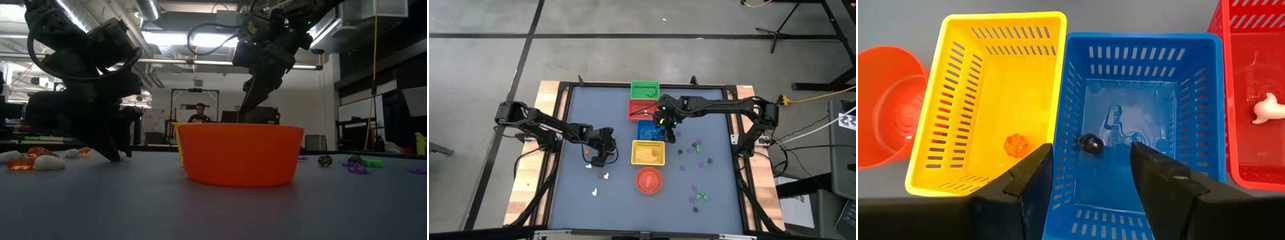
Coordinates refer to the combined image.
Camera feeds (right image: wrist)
tool tip to the dark trinket at pixel (1090, 144), distance please
Tell me briefly.
=> The gap is 3.2 inches.
In the direction the gripper is pointing, how far off is the yellow basket at pixel (992, 100)? Tell me briefly.
=> 5.0 inches from the fingertips.
So is the yellow basket at pixel (992, 100) left of the fingers, or right of them? Tell me briefly.
=> I'm going with left.
With respect to the gripper, is the red basket at pixel (1258, 153) located on the left or on the right? Tell me briefly.
=> Pretty sure it's right.
